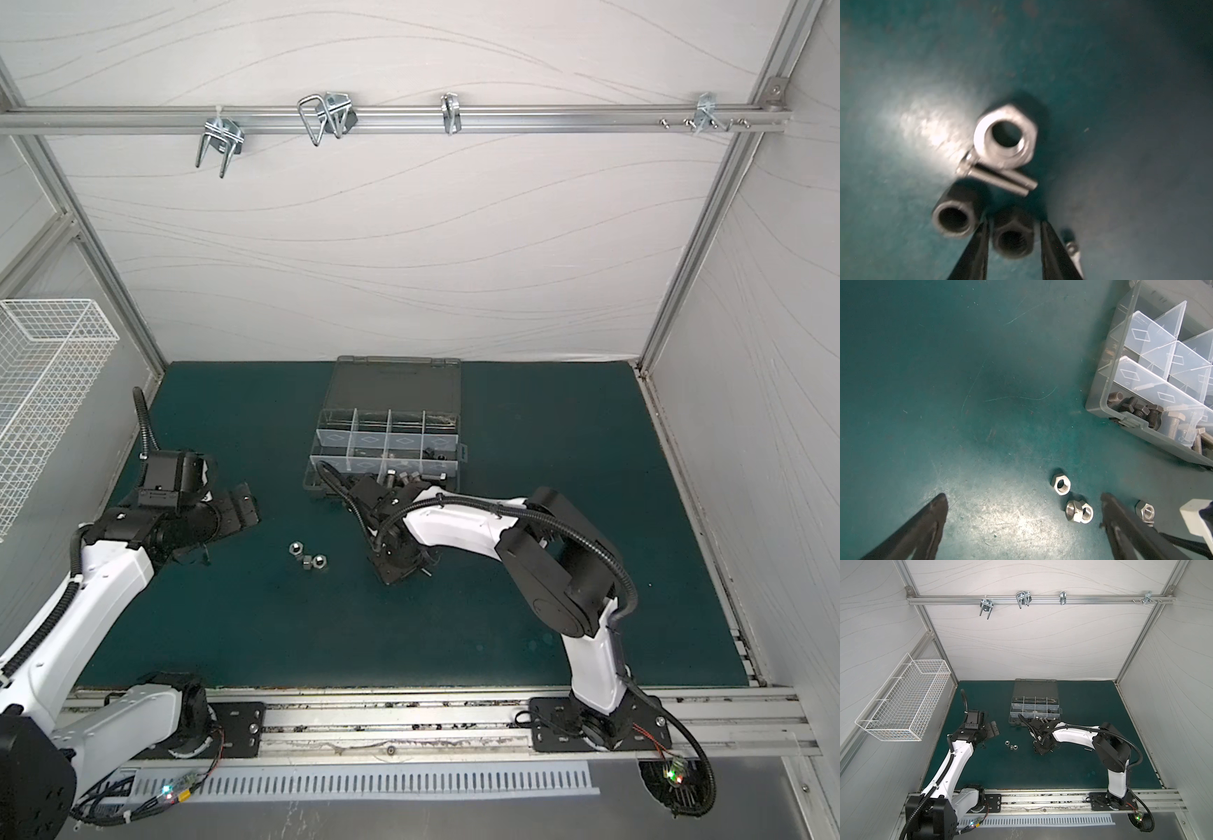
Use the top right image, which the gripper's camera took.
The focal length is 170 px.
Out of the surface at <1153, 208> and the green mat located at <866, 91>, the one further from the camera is the surface at <1153, 208>.
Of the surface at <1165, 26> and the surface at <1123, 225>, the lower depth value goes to the surface at <1165, 26>.
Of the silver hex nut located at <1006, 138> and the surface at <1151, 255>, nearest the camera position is the silver hex nut located at <1006, 138>.
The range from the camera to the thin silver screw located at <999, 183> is 8.3 cm.
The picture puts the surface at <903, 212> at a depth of 9.3 cm.
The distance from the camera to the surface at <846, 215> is 9.2 cm.
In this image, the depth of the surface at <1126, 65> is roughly 7.4 cm.
